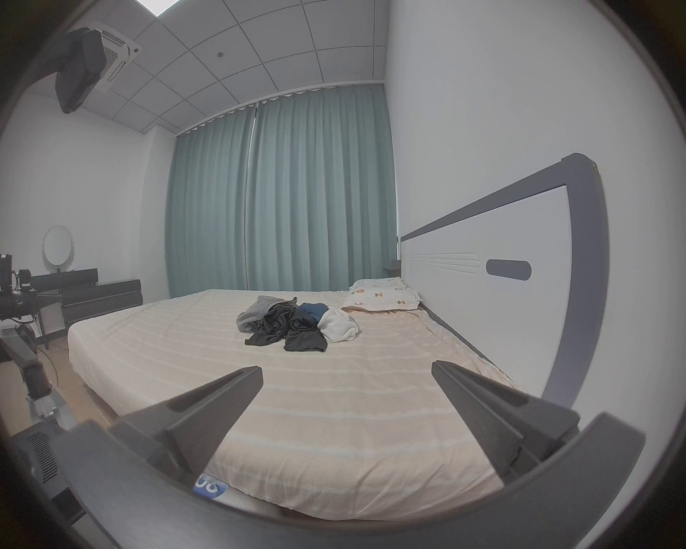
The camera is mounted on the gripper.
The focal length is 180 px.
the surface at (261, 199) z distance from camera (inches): 75.8
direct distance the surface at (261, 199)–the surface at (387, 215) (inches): 55.9
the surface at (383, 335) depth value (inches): 26.3
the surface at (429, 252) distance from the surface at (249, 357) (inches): 34.6
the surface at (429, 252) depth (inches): 33.7
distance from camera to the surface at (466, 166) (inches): 18.5
